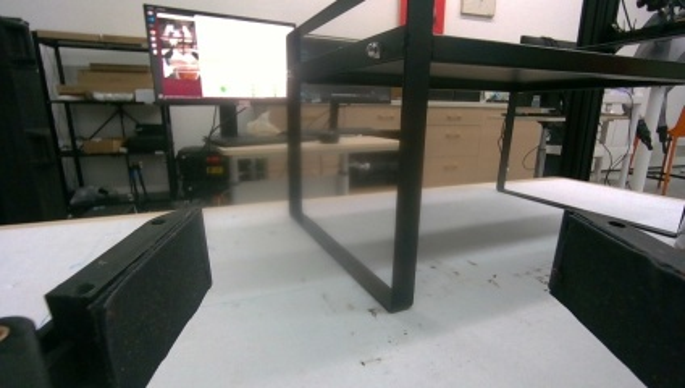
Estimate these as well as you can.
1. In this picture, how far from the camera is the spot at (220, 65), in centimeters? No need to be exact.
144
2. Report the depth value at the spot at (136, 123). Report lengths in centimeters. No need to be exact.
276
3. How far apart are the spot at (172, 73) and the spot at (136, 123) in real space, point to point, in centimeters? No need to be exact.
168
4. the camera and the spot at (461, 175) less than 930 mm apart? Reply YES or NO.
NO
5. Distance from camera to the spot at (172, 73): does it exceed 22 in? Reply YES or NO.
YES
